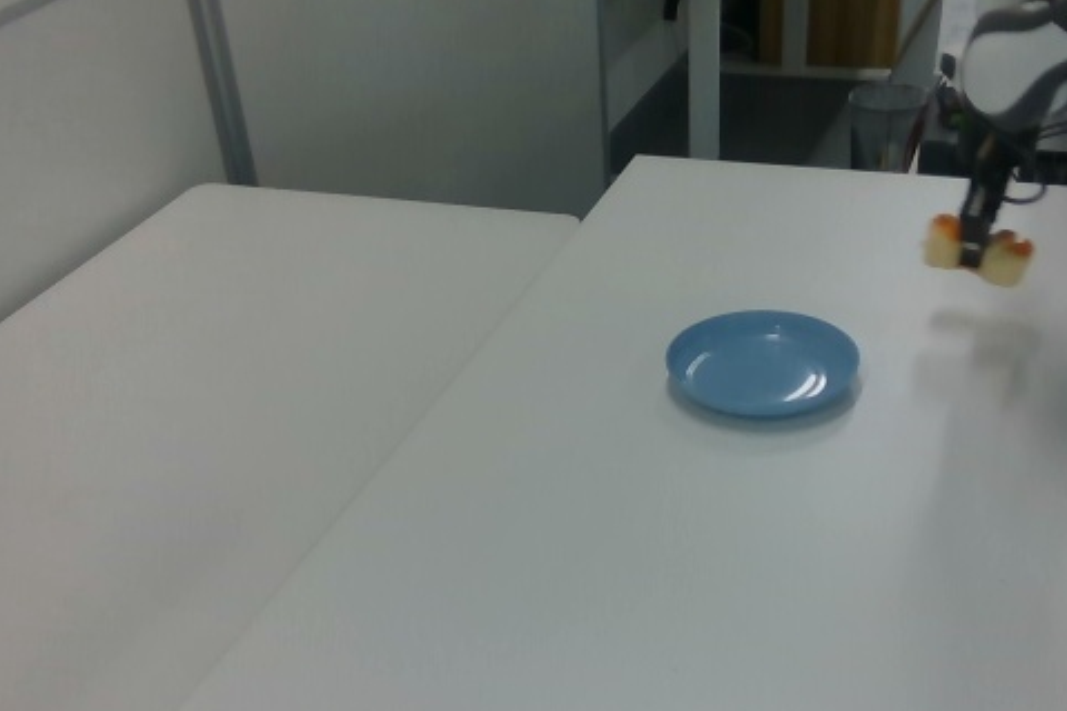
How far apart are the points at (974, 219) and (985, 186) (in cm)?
3.4
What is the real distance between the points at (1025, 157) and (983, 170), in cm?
4.1
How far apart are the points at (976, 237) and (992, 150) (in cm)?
9.8
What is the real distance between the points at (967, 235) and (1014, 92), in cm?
26.6
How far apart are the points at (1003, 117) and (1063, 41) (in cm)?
9.0
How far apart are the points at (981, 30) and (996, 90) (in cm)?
5.3
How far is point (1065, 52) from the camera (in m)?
1.084
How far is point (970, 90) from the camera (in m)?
1.169
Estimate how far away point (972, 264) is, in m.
1.430
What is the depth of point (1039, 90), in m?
1.122
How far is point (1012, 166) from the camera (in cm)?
132.7
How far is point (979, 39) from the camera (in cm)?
114.6
